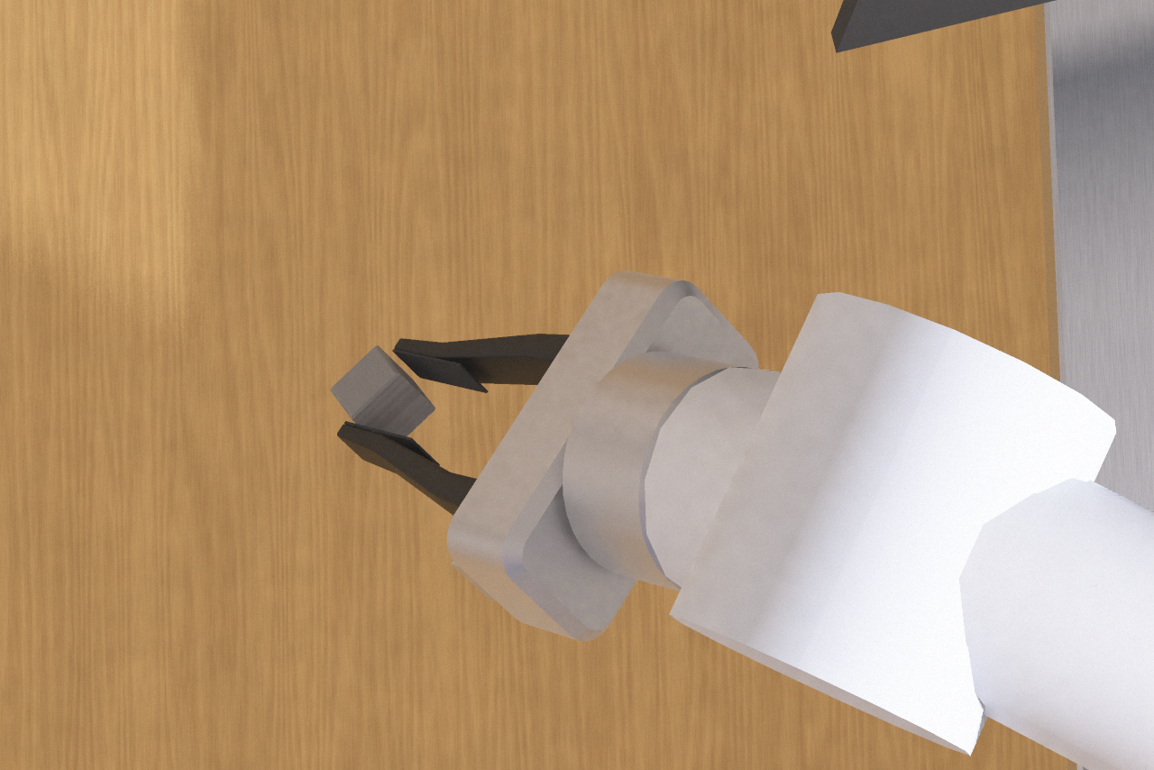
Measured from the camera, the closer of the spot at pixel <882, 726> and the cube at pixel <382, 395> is the cube at pixel <382, 395>.
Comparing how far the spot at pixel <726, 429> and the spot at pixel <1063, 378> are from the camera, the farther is the spot at pixel <1063, 378>.
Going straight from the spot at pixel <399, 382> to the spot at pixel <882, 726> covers eighty-five centimetres.
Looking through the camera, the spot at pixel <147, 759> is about one hundred eighty-nine centimetres away.
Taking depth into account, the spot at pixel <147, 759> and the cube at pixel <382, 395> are eighty-four centimetres apart.
